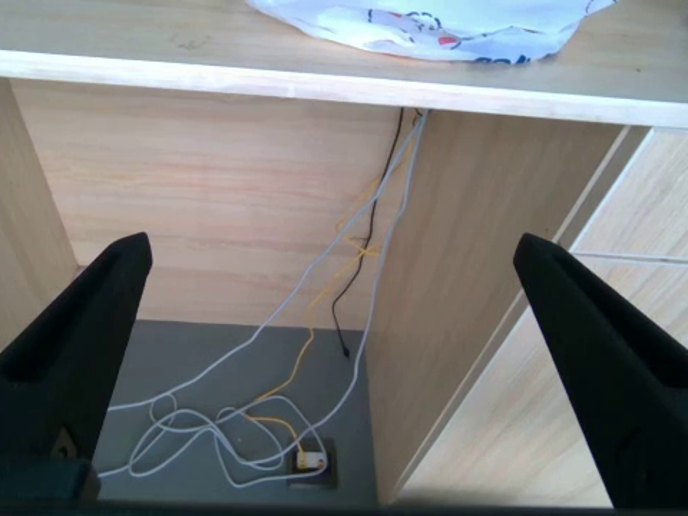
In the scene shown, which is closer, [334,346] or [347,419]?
[347,419]

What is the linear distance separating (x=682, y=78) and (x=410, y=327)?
0.588 m

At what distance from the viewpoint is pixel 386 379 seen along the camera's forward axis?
1.043 meters

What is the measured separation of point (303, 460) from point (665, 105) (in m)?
0.983

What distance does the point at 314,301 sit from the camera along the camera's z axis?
4.124 feet

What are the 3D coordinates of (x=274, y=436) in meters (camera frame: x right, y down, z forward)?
(-0.163, 0.420, 1.118)

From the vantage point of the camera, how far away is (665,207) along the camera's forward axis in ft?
1.326

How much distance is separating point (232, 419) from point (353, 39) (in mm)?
999

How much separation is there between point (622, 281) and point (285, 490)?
0.856 m

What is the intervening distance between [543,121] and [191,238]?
81.6 centimetres

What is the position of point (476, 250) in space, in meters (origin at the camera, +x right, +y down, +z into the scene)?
(0.169, -0.010, 0.634)

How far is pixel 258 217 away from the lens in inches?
41.43

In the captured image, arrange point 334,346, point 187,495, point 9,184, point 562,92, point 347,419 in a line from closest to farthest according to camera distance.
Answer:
point 562,92
point 9,184
point 187,495
point 347,419
point 334,346

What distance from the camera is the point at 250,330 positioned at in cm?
129.6

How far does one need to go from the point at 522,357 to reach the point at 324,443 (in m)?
0.695

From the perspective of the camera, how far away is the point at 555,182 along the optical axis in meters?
0.463

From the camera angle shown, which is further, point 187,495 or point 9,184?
point 187,495

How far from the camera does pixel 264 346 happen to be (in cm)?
126.9

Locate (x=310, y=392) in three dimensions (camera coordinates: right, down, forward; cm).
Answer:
(-8.4, 33.6, 119.9)

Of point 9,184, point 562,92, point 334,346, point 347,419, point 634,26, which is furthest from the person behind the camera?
point 334,346

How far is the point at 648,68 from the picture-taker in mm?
387

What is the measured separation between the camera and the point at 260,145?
92.9 centimetres

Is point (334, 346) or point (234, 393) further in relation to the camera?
point (334, 346)
